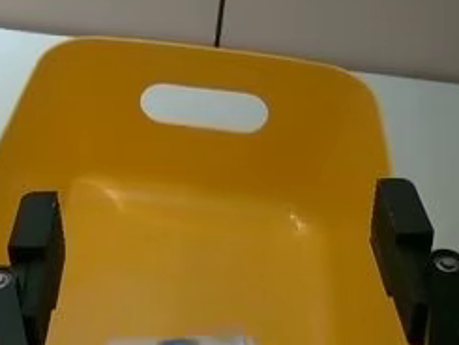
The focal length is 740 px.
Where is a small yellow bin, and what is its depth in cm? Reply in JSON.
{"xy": [199, 231], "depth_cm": 49.3}
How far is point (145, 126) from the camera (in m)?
0.48
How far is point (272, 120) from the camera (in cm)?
47.6
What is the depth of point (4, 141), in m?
0.37
